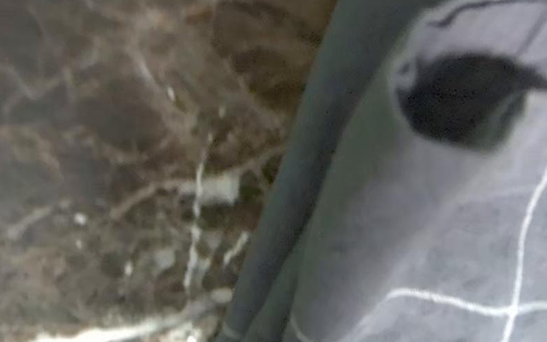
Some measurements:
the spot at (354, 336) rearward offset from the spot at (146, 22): 0.028 m
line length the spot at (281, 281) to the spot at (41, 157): 0.052 m
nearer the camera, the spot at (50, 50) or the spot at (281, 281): the spot at (50, 50)
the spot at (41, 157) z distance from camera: 0.090 m
